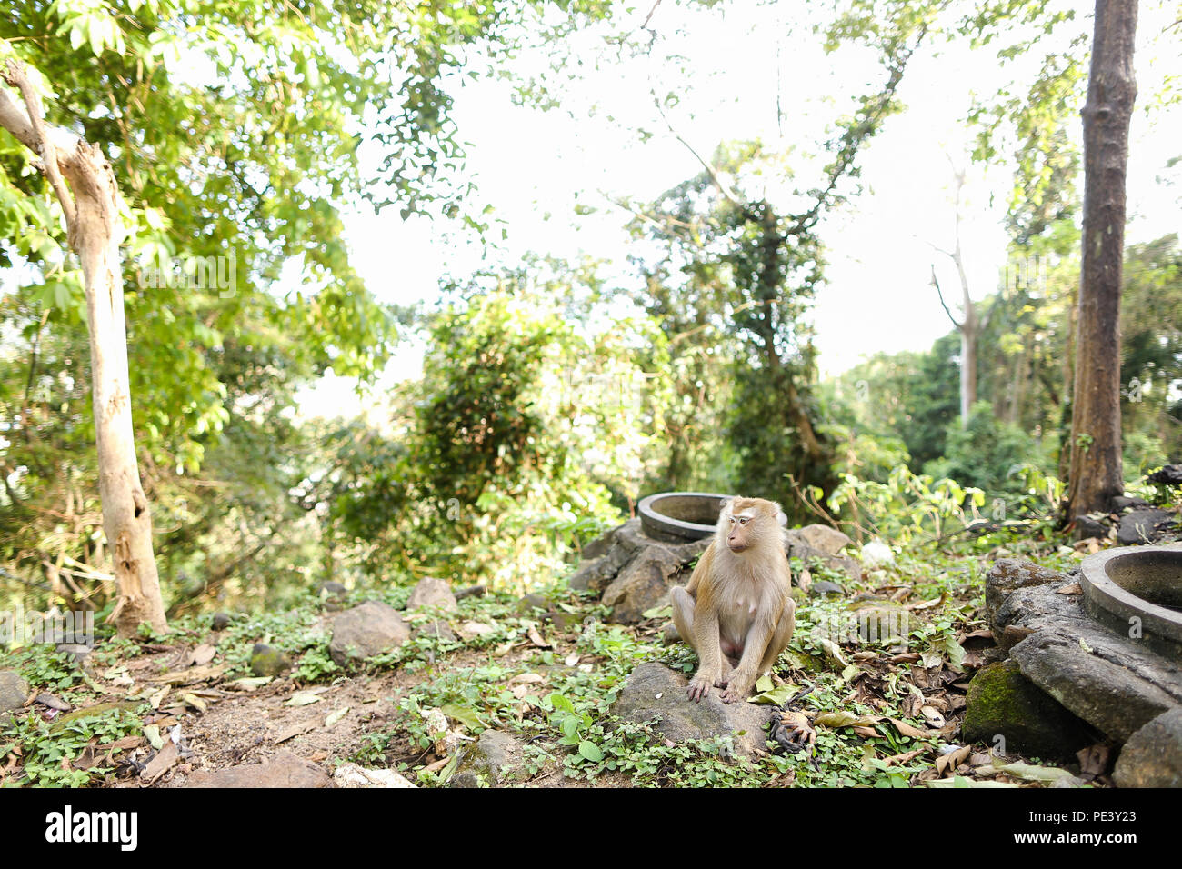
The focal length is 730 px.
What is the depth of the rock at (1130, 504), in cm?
592.2
